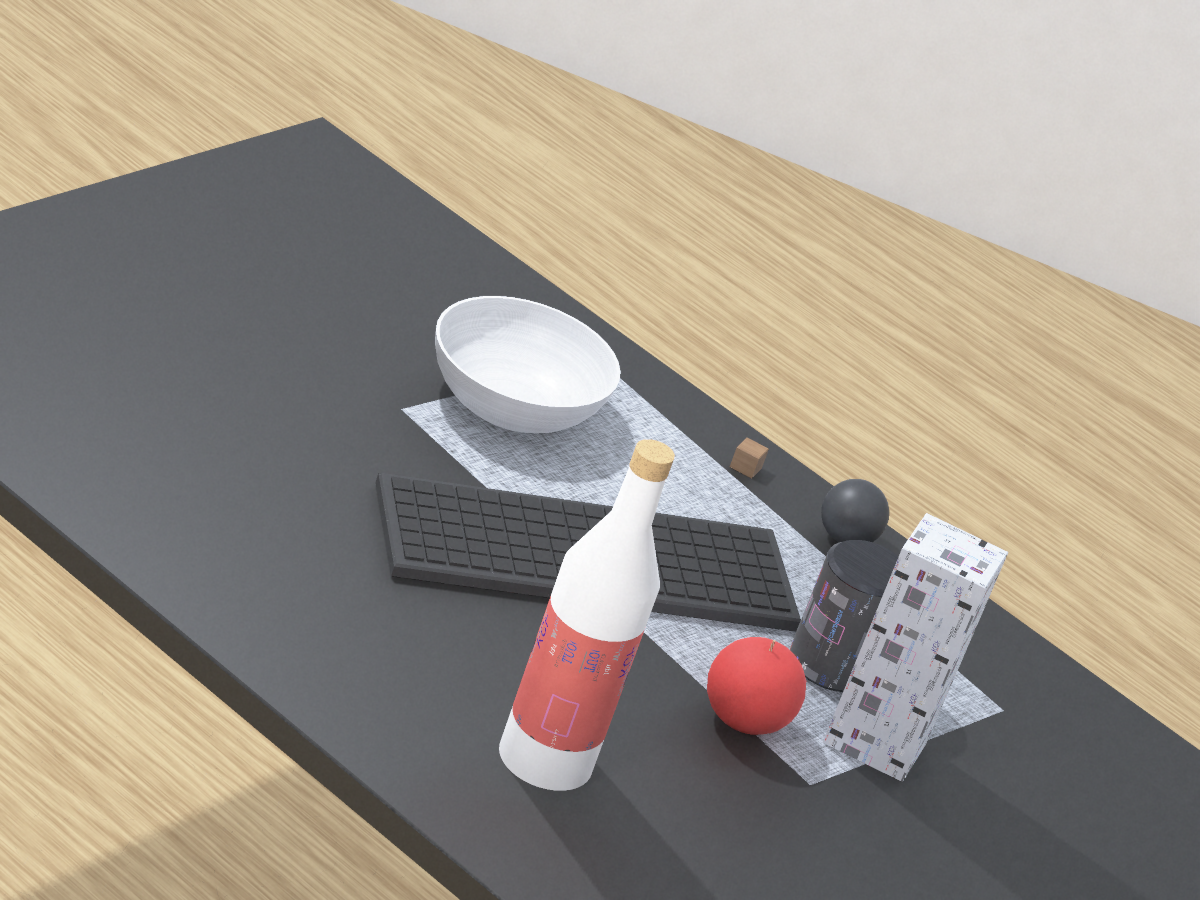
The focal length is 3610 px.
- 2 metres: is the bowl located at (524,363) farther than that from the camera? (Y/N)
- Y
- 1.8 metres: is the keyboard located at (545,529) farther than that from the camera? (Y/N)
- Y
- 7 metres: is point (728,563) farther than that from the camera? (Y/N)
- N
